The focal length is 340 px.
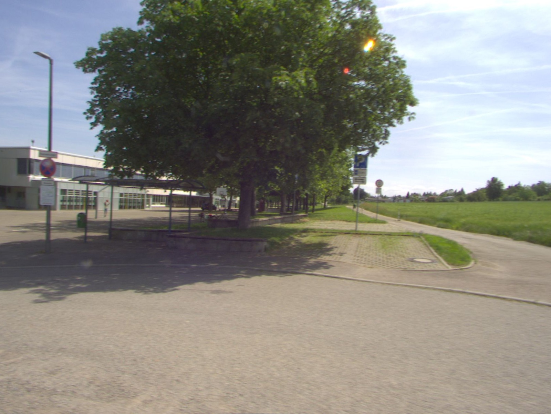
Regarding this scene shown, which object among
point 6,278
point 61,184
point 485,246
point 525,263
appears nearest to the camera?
point 6,278

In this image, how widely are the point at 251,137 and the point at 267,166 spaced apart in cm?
231

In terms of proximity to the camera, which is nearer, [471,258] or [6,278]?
[6,278]

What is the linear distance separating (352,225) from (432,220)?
960 centimetres

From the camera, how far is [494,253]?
37.6 feet

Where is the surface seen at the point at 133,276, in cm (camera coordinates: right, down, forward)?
(-328, 153, 757)

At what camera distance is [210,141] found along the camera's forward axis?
33.9ft

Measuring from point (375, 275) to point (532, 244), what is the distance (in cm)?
1009

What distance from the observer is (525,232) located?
15698 mm

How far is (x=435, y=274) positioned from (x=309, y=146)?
17.8 ft

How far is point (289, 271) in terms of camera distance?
812 cm

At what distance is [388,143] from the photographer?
502 inches

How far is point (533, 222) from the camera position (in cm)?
1802

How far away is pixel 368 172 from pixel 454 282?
844cm

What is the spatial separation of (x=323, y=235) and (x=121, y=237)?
9142 mm

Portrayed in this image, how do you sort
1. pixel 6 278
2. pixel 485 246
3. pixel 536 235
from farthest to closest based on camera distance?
1. pixel 536 235
2. pixel 485 246
3. pixel 6 278

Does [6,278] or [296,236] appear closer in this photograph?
[6,278]

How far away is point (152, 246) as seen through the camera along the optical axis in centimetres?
1258

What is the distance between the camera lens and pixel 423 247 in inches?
474

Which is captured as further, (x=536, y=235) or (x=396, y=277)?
(x=536, y=235)

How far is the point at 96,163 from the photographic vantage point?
53.7 metres

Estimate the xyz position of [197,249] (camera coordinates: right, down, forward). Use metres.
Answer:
(-2.67, 1.40, 11.39)

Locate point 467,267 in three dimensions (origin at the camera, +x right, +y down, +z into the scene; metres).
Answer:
(4.80, 1.47, 8.75)
